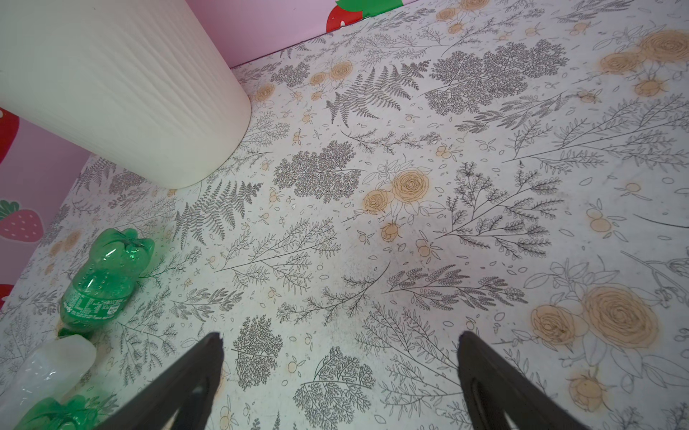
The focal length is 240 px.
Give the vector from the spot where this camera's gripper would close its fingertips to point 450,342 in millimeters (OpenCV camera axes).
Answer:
(91, 51, 104)

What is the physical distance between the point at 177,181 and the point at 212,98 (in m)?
0.138

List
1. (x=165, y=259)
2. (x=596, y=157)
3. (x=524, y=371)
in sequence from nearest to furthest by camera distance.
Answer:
(x=524, y=371) < (x=596, y=157) < (x=165, y=259)

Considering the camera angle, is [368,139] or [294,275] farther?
[368,139]

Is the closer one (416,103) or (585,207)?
(585,207)

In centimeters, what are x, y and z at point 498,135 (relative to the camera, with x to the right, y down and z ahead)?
(16.9, -7.5, 25.9)

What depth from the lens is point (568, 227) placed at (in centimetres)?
20.4

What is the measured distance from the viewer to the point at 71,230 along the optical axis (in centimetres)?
46.7

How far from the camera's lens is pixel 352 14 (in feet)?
1.517

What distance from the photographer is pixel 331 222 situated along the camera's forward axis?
282 mm

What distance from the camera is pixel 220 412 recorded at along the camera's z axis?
234mm

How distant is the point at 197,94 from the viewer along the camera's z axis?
323 mm

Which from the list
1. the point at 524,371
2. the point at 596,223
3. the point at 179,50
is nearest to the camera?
the point at 524,371

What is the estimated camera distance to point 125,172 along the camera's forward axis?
0.491 meters

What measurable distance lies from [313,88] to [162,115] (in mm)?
217

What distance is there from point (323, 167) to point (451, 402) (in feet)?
0.847

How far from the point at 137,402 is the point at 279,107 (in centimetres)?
40.7

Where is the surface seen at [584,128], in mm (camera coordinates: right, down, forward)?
(235, -73, 233)

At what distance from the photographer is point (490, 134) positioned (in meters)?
0.262

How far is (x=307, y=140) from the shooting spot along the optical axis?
0.352 m

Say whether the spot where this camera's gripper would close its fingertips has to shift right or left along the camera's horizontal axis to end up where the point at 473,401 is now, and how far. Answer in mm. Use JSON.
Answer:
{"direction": "right", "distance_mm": 47}

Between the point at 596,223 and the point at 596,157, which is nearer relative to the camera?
the point at 596,223

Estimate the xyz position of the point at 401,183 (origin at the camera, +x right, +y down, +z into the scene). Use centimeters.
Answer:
(6.9, -2.8, 27.3)

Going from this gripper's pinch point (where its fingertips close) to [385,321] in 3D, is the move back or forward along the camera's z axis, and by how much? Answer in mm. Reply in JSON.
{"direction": "forward", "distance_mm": 126}

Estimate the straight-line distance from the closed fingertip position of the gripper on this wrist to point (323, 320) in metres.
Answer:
0.154

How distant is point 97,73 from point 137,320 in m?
0.277

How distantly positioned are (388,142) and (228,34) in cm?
44.0
